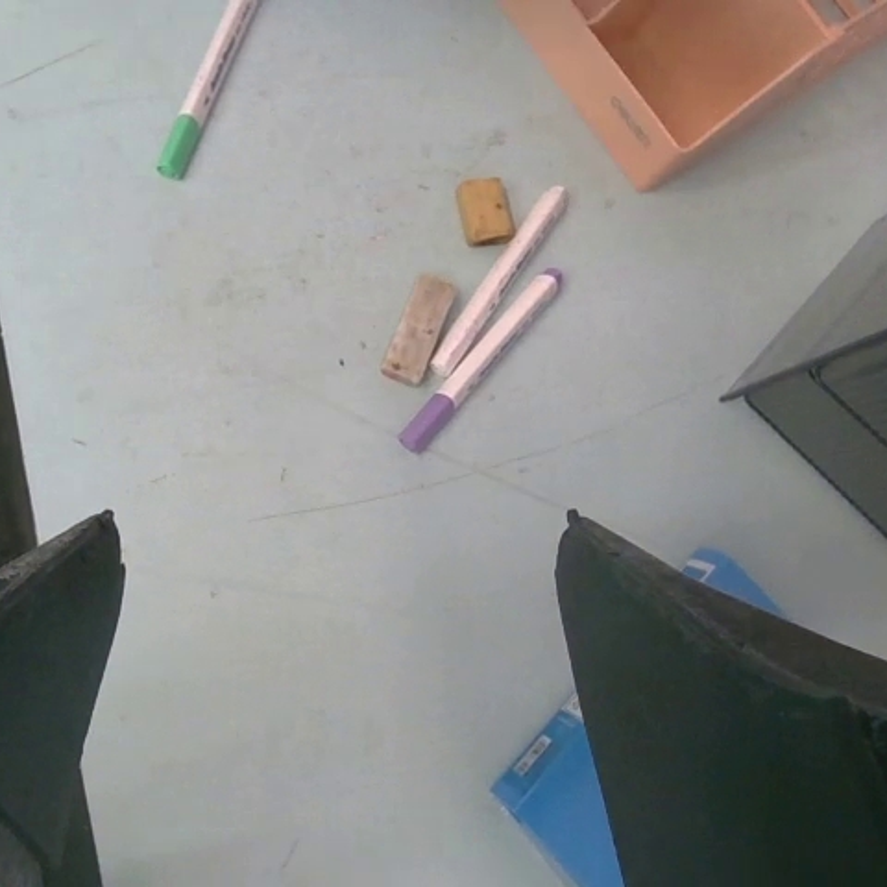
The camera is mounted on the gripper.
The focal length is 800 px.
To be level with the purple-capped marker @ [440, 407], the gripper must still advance seventeen centimetres.
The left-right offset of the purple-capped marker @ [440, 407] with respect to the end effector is five centimetres to the right.
